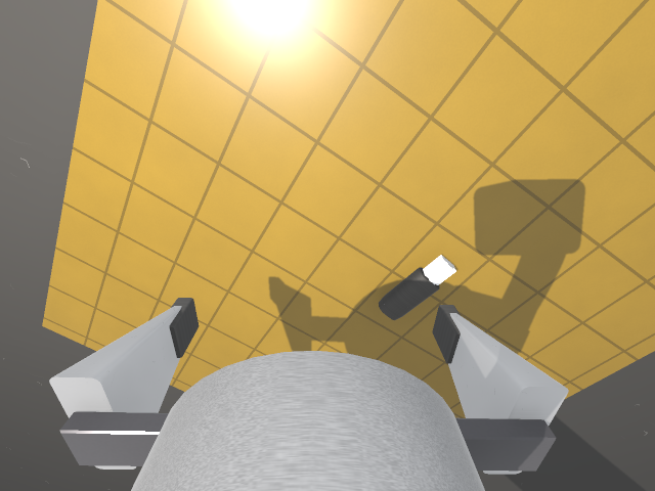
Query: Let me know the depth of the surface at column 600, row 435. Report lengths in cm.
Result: 25.5 cm
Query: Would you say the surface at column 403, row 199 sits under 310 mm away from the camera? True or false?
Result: true
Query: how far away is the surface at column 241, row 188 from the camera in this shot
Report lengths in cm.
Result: 18.0 cm
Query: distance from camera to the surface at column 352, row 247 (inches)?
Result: 7.5 in
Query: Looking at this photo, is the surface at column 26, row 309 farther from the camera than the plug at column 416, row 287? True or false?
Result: true
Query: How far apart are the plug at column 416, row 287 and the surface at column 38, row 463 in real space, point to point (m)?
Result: 0.560 m
